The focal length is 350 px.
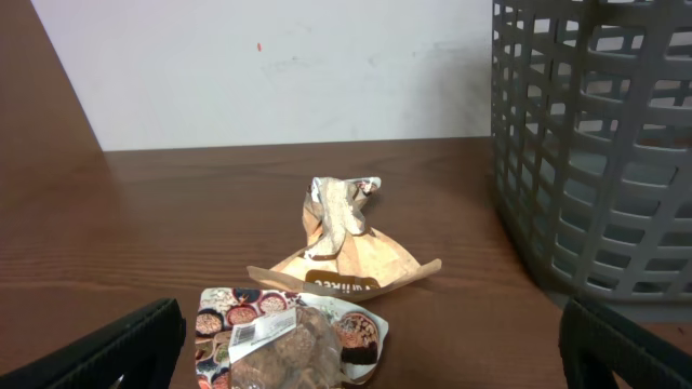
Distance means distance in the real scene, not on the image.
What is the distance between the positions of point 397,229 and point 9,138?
1.924 feet

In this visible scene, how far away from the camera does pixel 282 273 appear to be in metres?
0.29

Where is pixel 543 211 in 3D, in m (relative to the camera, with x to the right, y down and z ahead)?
(0.151, 0.012, 0.271)

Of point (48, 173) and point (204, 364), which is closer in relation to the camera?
point (204, 364)

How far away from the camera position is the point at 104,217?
472mm

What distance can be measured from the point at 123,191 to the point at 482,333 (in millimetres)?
529

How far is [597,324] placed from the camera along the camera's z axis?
75 mm

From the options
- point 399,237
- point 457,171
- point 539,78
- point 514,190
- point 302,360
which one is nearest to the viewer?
point 302,360

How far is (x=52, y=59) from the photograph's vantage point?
0.57 m

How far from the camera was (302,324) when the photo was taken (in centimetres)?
24.1

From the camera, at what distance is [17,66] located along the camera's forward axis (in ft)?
1.73

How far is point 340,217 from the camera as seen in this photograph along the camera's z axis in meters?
0.35

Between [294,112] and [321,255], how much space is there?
0.36 m

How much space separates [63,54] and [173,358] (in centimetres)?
70.8

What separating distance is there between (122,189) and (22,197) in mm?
158

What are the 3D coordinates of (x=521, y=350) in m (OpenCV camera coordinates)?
(0.131, 0.117, 0.264)

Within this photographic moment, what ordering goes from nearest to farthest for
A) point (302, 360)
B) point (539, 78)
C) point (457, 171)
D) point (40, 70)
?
point (302, 360) < point (539, 78) < point (457, 171) < point (40, 70)

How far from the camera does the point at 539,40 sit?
0.786 feet

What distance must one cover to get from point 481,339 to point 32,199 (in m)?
0.65

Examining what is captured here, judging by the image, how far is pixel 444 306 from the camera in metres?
0.30

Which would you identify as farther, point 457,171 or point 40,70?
point 40,70

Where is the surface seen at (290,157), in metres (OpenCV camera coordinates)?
(-0.097, -0.065, 0.589)

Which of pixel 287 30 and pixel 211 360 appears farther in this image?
pixel 287 30
